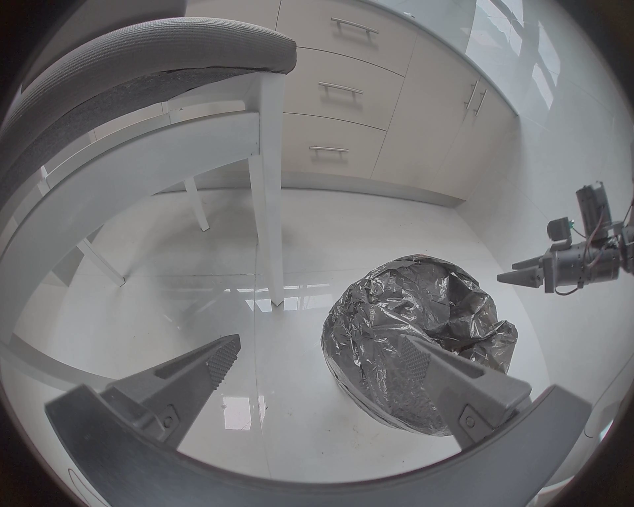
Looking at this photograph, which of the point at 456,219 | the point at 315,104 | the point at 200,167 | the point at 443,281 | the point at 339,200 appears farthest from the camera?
the point at 456,219

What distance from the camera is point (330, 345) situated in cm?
13.7

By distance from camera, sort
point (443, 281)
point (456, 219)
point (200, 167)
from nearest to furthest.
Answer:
point (200, 167) → point (443, 281) → point (456, 219)

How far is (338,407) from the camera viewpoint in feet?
0.914

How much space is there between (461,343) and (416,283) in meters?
0.135

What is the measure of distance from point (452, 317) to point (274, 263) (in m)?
0.290

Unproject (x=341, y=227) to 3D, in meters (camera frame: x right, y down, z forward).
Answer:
(0.095, -0.104, 0.644)

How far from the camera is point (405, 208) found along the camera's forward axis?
843mm

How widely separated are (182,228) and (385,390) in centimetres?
70.1

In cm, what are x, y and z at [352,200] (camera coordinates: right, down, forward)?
(17.3, -25.7, 78.6)

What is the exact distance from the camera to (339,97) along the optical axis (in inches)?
17.57

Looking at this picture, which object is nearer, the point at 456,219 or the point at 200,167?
the point at 200,167

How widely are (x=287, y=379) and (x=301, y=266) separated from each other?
29.7 cm

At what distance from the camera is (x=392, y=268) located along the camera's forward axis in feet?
0.599

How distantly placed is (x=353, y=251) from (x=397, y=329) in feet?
1.540

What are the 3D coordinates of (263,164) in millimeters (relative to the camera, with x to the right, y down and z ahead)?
(-51, -87, 150)

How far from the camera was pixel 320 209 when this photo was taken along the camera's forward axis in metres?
0.697

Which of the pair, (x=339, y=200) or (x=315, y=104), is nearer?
(x=315, y=104)

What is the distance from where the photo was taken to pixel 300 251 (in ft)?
1.764

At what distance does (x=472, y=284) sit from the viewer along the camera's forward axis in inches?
7.54

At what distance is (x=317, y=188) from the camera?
802mm

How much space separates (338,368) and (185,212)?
0.748 m

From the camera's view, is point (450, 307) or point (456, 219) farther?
point (456, 219)
